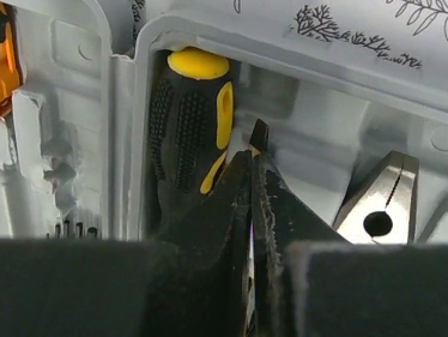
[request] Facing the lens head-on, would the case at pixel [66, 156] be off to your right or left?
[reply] right
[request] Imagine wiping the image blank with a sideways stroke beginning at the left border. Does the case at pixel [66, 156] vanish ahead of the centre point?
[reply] yes
